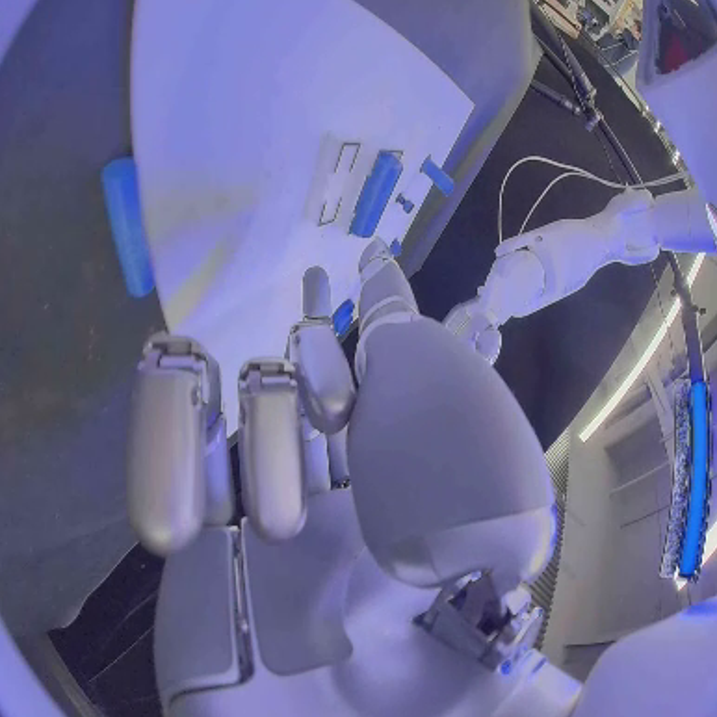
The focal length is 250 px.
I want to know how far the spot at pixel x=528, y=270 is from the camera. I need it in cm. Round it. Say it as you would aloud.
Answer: thirty-three centimetres
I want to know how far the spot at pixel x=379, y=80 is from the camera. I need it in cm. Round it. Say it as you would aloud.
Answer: twelve centimetres
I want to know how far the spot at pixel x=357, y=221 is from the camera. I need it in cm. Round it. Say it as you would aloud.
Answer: nineteen centimetres
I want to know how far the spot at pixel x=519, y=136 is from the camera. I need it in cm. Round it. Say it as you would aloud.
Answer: fifty-one centimetres
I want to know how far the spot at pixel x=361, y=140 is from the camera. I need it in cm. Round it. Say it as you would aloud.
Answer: fifteen centimetres
